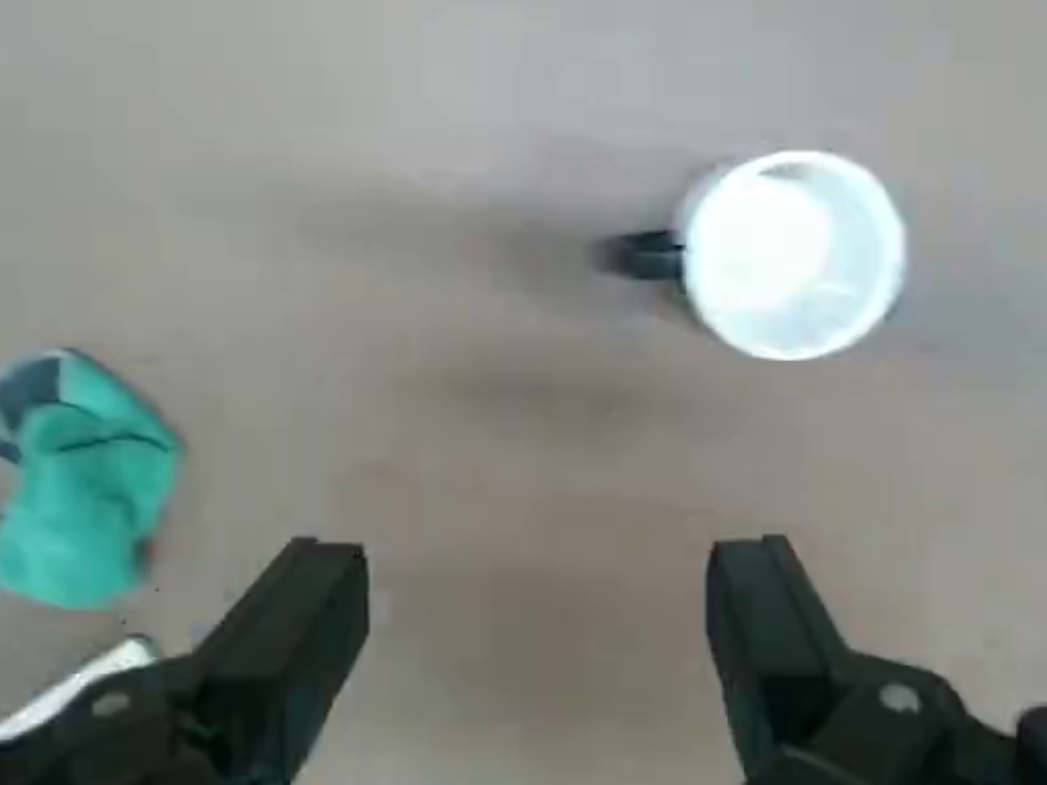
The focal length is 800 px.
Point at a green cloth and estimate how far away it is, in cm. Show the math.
Location: (95, 454)
Edge pixels: (74, 607), (91, 361)
Apparent size = sqrt((91 - 74)^2 + (607 - 361)^2) = 247 px
Physical size: about 13.5 cm
Distance = focal length * physical size / apparent size = 800 * 13.5 / 247 = 43.7 cm
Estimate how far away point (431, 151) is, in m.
0.421
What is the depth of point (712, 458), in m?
0.462
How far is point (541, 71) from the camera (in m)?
0.415
